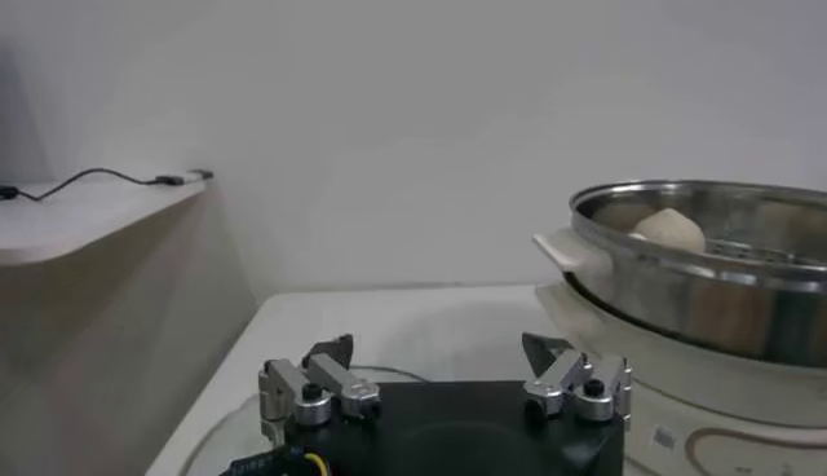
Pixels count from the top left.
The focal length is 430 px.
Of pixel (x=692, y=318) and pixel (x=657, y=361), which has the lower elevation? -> Pixel (x=657, y=361)
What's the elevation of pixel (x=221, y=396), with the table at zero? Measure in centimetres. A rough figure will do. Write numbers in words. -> Zero centimetres
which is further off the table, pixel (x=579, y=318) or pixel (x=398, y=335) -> Pixel (x=579, y=318)
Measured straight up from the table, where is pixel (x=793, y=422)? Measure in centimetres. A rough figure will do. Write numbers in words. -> Eleven centimetres
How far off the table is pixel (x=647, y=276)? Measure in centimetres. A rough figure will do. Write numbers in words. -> Twenty centimetres
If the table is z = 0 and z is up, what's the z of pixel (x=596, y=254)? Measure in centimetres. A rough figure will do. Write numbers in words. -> Twenty centimetres
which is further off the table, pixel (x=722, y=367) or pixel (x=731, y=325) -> Pixel (x=731, y=325)
